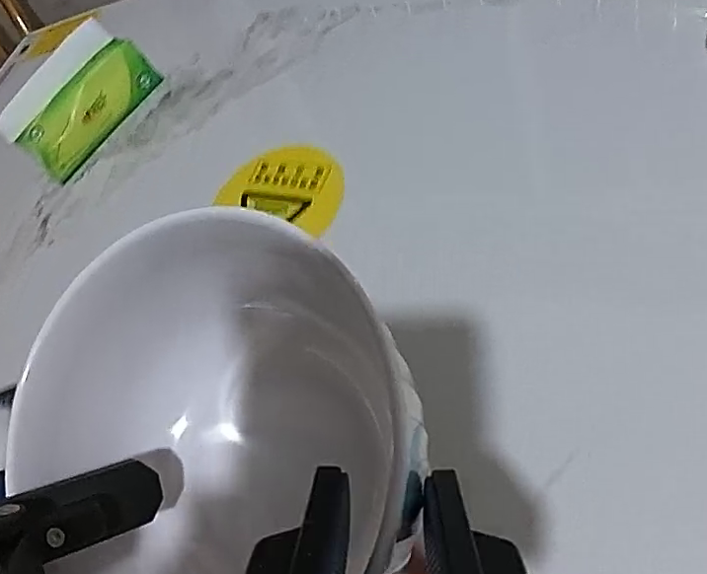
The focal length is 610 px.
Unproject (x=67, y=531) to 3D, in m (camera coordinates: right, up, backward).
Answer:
(-0.070, -0.058, -0.127)

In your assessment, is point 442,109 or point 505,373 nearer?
point 505,373

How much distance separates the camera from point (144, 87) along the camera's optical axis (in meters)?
0.506

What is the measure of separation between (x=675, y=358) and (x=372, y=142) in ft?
0.746

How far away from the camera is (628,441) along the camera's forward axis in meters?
0.242

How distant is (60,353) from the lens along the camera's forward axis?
0.504 ft

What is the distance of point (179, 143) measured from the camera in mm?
459

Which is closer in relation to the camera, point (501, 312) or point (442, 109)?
point (501, 312)

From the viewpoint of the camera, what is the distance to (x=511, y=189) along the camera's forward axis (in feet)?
1.077

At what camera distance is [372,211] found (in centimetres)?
35.5

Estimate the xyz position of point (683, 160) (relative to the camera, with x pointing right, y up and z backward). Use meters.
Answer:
(0.184, 0.074, -0.300)

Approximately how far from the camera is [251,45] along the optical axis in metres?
0.496

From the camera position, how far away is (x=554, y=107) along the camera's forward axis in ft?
1.142

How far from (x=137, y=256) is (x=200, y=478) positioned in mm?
70

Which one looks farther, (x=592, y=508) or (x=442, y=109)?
(x=442, y=109)

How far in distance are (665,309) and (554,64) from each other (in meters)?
0.189

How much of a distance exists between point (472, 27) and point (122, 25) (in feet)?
1.422

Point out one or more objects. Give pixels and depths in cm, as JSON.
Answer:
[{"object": "white bowl", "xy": [215, 373], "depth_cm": 17.8}]
